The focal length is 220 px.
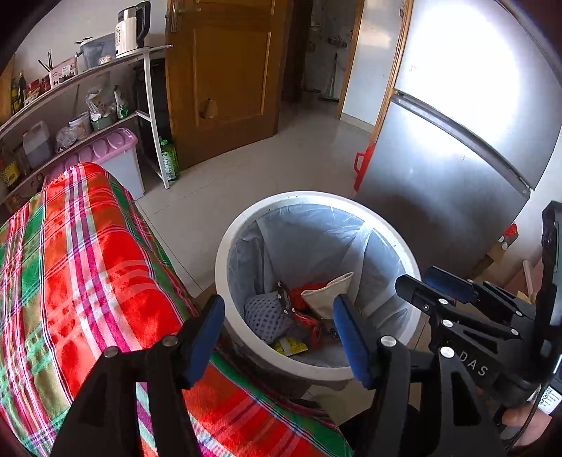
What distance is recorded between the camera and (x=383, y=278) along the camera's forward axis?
28.6cm

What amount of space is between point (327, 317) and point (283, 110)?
7.681ft

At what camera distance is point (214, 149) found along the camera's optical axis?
1.194 metres

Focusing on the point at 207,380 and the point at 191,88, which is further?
the point at 191,88

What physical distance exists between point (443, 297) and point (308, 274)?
0.881 feet

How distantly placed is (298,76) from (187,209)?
241.2 cm

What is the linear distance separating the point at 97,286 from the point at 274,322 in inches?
9.68

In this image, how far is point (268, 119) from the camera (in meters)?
1.351

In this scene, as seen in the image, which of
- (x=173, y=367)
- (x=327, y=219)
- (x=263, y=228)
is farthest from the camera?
(x=327, y=219)

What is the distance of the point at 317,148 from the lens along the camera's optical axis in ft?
4.882

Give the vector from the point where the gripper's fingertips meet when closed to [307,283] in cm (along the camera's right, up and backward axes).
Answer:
(5.3, -4.0, -25.1)

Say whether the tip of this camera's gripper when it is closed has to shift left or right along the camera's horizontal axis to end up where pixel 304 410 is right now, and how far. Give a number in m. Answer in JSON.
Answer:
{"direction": "right", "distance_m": 0.029}

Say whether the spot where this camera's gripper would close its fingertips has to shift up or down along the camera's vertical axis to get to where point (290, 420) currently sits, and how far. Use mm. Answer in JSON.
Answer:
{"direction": "down", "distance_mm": 93}

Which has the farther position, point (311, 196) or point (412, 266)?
point (311, 196)

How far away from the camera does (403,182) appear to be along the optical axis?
53.9 cm

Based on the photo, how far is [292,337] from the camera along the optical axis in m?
0.312

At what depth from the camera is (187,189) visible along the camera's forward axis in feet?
3.347

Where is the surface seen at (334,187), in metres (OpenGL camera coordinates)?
(0.325, 0.308, -1.178)

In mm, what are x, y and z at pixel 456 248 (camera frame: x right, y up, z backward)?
(535, -18, -485)

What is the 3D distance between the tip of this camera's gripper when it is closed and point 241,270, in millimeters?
157

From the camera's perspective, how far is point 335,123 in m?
1.995

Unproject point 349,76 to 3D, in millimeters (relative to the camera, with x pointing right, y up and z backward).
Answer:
(761, 1762, -1712)

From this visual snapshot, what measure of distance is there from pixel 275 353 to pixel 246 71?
4.465 feet

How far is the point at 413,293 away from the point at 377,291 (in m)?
0.171

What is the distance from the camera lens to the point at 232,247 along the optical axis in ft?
0.781

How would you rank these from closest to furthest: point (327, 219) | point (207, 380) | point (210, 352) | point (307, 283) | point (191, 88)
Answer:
point (210, 352) → point (207, 380) → point (327, 219) → point (307, 283) → point (191, 88)

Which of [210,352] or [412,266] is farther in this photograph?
[412,266]
